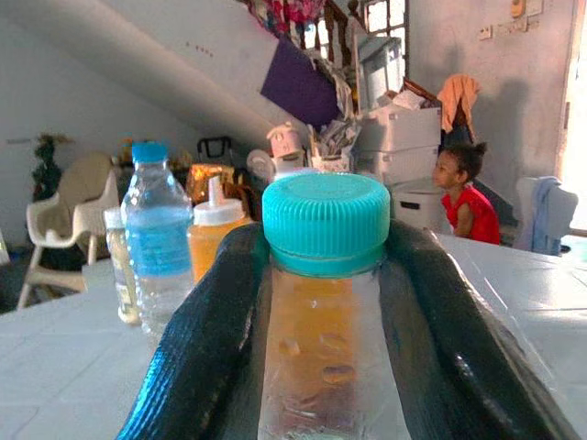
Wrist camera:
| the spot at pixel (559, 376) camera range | 307 mm. |
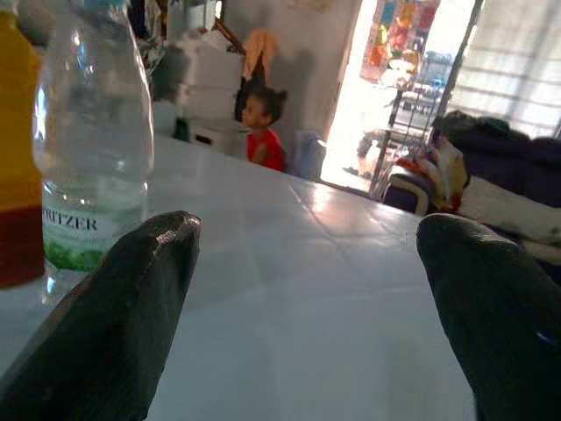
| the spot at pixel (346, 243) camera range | 432 mm. |
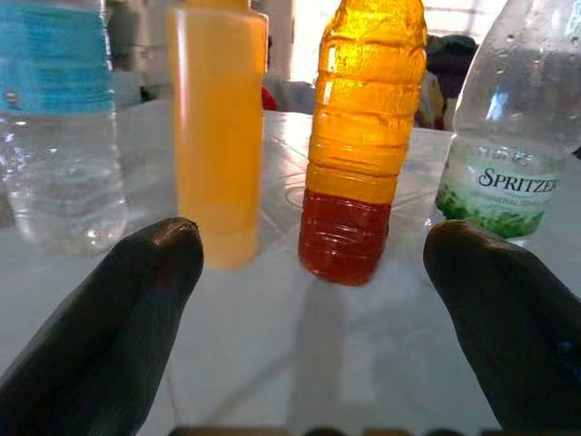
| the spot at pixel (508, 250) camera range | 75 mm. |
